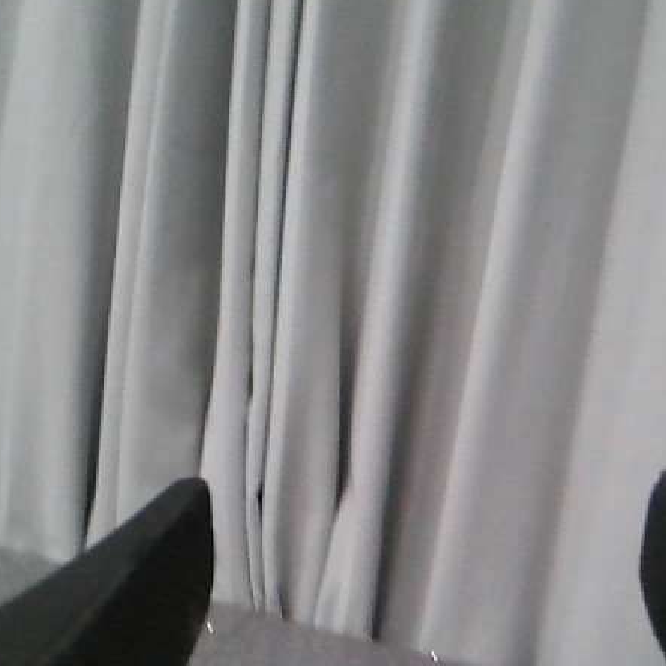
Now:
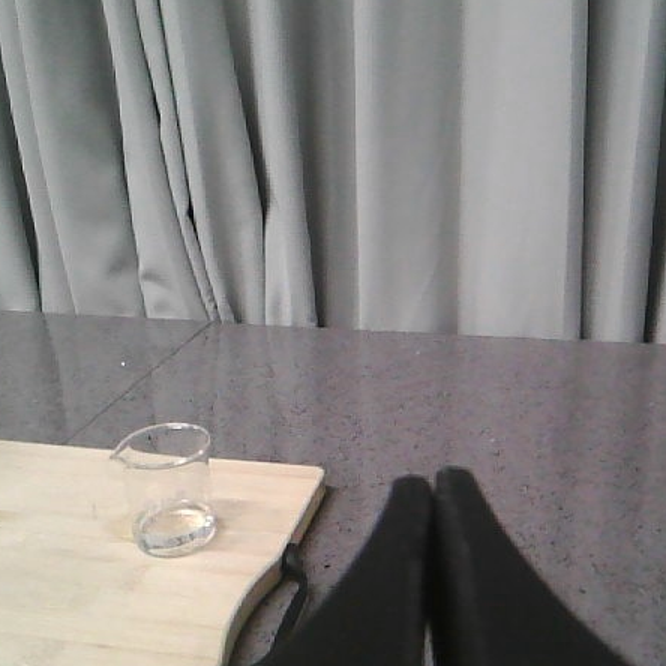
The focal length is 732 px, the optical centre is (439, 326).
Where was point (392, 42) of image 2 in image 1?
[505, 353]
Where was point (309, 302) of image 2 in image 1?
[368, 610]
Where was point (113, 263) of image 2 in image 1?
hidden
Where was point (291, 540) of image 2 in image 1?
out of view
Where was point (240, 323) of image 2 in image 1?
[287, 619]
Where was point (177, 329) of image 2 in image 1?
[216, 620]
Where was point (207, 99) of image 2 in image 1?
[301, 379]
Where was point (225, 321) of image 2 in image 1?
[270, 614]
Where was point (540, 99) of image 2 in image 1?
[665, 437]
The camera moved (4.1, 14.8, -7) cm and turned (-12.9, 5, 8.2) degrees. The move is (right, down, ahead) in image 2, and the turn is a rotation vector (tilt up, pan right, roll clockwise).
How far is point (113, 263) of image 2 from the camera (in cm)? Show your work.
In image 1: hidden, so can't triangulate
Depth by eye ≈ 83.7 cm
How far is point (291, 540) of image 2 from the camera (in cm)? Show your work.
In image 1: out of view, so can't triangulate
Depth by eye ≈ 43.1 cm
